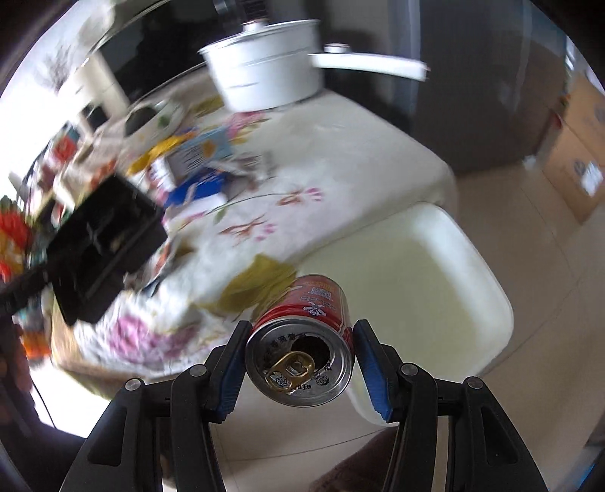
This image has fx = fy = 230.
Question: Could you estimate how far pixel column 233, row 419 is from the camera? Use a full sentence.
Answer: In this image, the depth of pixel column 233, row 419 is roughly 17.1 inches.

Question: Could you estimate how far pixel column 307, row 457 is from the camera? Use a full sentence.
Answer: In this image, the depth of pixel column 307, row 457 is roughly 14.8 inches.

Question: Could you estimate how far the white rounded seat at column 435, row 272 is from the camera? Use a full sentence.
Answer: In this image, the depth of the white rounded seat at column 435, row 272 is roughly 13.4 inches.

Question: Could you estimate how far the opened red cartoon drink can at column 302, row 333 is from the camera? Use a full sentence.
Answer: In this image, the depth of the opened red cartoon drink can at column 302, row 333 is roughly 3.7 inches.

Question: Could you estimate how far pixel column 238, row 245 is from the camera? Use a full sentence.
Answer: In this image, the depth of pixel column 238, row 245 is roughly 9.4 inches.

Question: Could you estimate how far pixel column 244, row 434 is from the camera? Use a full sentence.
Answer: In this image, the depth of pixel column 244, row 434 is roughly 16.3 inches.

